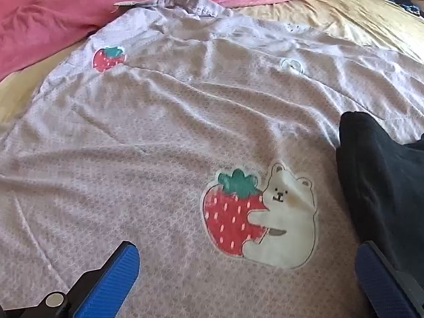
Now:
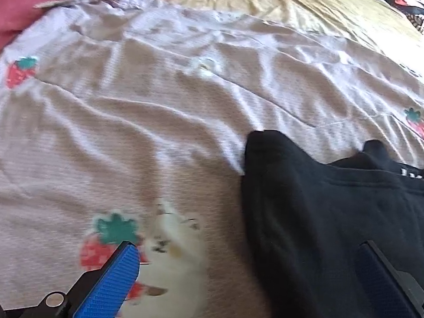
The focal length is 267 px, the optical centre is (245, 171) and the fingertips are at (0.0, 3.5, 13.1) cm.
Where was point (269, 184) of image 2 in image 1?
[361, 151]
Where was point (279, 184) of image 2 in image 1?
[368, 151]
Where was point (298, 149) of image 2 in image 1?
[380, 128]
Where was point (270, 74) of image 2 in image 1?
[345, 76]
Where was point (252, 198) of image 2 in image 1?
[350, 160]
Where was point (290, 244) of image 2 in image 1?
[376, 198]
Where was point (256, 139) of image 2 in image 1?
[348, 118]
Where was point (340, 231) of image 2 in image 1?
[413, 191]
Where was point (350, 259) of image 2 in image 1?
[420, 213]
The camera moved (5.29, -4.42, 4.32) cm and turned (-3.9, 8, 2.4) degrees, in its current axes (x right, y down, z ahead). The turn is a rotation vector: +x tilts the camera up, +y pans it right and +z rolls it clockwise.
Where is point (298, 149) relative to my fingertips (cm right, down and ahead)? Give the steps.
Match in image 1: (380, 128)
Lens distortion: too large to triangulate
Depth ≈ 19.3 cm
Right of the camera = (x - centre x) · depth / focal length = (298 - 245) · 19.3 / 267 = 3.8 cm
Down from the camera = (y - centre y) · depth / focal length = (149 - 171) · 19.3 / 267 = -1.6 cm
From the fingertips = (right, down, depth) - fingertips = (3.8, -1.6, 19.3) - (0.0, 3.5, 13.1) = (3.8, -5.1, 6.2) cm
Between the fingers? no
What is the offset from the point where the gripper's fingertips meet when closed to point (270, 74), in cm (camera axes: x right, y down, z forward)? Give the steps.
Match in image 1: (345, 76)
Lens distortion: too large to triangulate
Depth ≈ 28.5 cm
Right of the camera ≈ 2.8 cm
Down from the camera ≈ -10.9 cm
From the fingertips = (right, down, depth) - fingertips = (2.8, -10.9, 28.5) - (0.0, 3.5, 13.1) = (2.8, -14.4, 15.4) cm
Between the fingers? no
